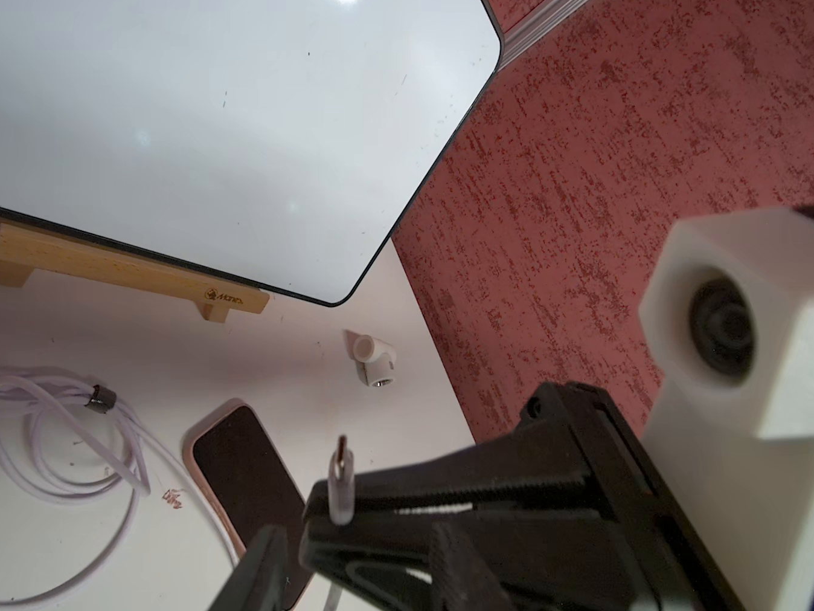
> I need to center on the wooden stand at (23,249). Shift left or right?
Left for the wooden stand at (23,249).
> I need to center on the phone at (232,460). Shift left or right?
Left for the phone at (232,460).
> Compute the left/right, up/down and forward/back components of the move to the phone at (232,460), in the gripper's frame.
Move the gripper 10.4 cm to the left, 16.3 cm down and 18.3 cm forward.
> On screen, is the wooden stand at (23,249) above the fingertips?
Yep.
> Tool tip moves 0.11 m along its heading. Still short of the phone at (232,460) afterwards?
yep
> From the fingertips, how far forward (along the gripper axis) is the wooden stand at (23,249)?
16.0 cm ahead.
